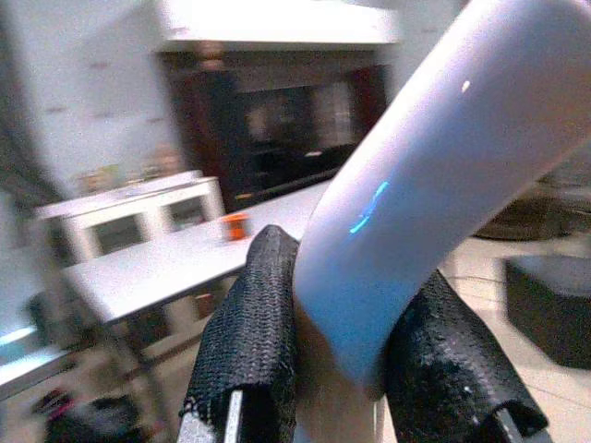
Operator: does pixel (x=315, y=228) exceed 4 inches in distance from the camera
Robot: No
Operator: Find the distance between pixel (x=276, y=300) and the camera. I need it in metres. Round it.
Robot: About 0.06 metres
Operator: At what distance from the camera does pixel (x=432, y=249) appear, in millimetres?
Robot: About 60 millimetres
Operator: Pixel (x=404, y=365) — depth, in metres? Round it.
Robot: About 0.06 metres
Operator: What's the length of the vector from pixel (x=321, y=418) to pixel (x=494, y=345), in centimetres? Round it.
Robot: About 4 centimetres
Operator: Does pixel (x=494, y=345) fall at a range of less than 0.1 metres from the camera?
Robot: Yes
